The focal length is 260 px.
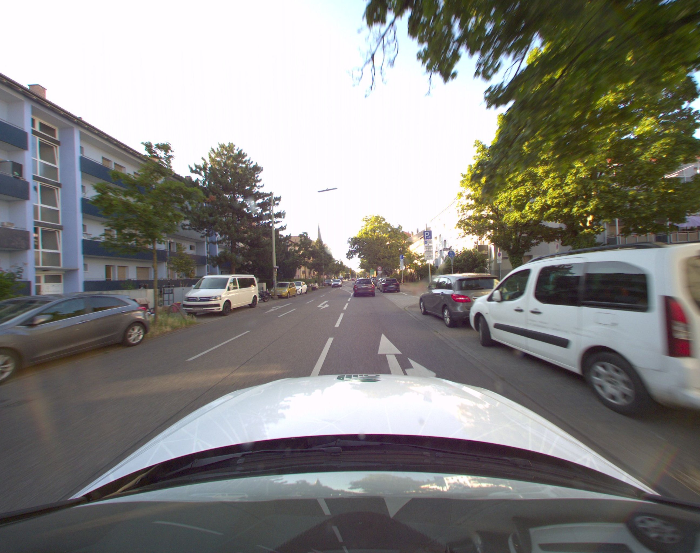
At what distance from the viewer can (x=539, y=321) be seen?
388cm

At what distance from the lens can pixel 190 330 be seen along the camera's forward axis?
9560 millimetres

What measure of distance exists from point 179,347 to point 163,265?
2280cm

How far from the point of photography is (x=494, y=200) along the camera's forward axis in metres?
5.46

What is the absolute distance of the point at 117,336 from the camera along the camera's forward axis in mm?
6687

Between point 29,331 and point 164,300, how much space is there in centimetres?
1678

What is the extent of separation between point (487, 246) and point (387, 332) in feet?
82.0

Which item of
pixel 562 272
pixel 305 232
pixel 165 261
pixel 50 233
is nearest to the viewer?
pixel 562 272

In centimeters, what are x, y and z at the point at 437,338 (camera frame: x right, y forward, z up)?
(206, 655, -156)

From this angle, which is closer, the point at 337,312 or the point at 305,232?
the point at 337,312

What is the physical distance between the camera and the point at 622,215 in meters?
12.3

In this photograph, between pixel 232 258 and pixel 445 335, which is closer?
pixel 445 335

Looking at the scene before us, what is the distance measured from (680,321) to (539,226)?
24.5 metres

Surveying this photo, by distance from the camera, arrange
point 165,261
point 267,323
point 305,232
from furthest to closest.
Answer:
point 305,232
point 165,261
point 267,323

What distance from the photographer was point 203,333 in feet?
28.5

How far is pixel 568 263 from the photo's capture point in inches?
138

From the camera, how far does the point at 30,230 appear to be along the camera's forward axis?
14.7m

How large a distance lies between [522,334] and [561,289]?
1.02 m

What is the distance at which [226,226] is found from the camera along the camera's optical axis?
22.5 meters

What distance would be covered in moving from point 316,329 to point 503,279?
529 cm

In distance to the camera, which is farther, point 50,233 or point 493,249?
point 493,249

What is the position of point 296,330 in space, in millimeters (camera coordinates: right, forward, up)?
(-1755, 7876, -1639)

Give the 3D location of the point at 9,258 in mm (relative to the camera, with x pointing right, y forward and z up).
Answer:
(-19189, 14552, 912)
